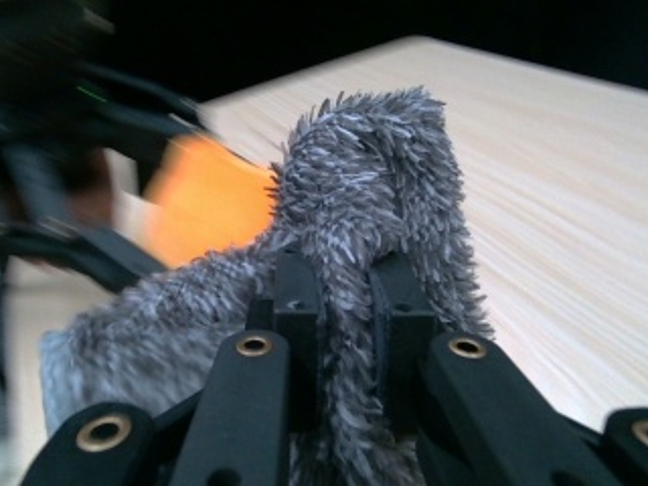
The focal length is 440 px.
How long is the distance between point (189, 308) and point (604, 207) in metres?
0.335

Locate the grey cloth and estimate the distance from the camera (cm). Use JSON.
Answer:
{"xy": [349, 264], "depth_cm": 8.7}

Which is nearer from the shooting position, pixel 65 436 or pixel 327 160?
pixel 65 436

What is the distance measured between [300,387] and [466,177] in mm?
333

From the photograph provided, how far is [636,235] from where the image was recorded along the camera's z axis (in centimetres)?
30.3

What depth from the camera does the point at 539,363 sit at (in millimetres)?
235

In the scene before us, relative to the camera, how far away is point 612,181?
353mm

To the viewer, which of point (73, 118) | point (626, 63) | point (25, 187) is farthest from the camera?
point (626, 63)

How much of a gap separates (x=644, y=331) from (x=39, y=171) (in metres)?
0.301

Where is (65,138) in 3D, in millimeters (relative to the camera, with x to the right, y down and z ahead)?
(-113, -46, 183)

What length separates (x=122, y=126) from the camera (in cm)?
18.8

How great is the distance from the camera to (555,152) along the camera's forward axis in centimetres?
39.2

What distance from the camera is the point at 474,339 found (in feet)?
0.237

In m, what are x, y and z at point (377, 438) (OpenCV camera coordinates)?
(0.009, 0.035, 0.079)

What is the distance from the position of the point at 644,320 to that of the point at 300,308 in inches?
9.89

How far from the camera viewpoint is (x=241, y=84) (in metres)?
0.741

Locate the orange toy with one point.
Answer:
[207,199]

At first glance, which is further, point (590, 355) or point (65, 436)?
point (590, 355)

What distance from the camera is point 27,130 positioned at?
0.544 feet
